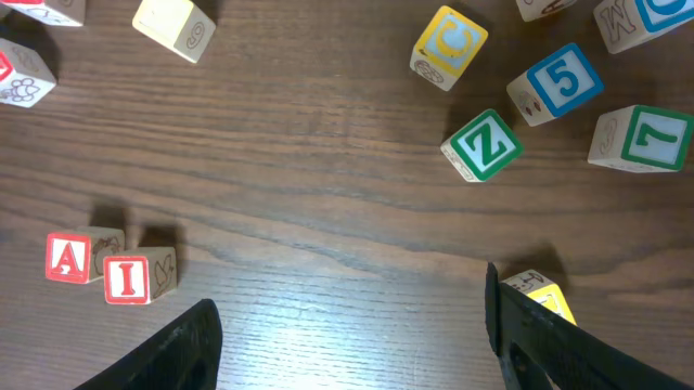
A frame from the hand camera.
1. How much distance separates the camera from the point at (457,57), in mm? A rough figure will do. Use a full sentence.
The range from the camera to the point at (457,57) is 188 millimetres.
2. The point at (411,356) — depth, in mm? A rough figure will do. Use a full sentence.
The point at (411,356) is at a depth of 228 millimetres.
3. Depth to the point at (319,182), please. Give it in mm. A rough figure will do. Use a full sentence.
The point at (319,182) sits 229 millimetres from the camera.
4. In this picture, how far from the camera is the point at (442,172), in mm? A rough figure will do. Use a full sentence.
In camera coordinates, the point at (442,172) has a depth of 221 millimetres.
5. The point at (564,74) is it farther from camera than the point at (423,269)? (yes/no)
No
6. Give the 3D distance separating the point at (319,182) and the point at (564,74). Give it in mm. A rough figure will do. Use a full sentence.
Going straight from the point at (319,182) to the point at (564,74) covers 150 millimetres.
7. what is distance of the point at (601,109) to the camera
Give it in mm. A rough figure will do. Use a full sentence.
The camera is separated from the point at (601,109) by 210 millimetres.
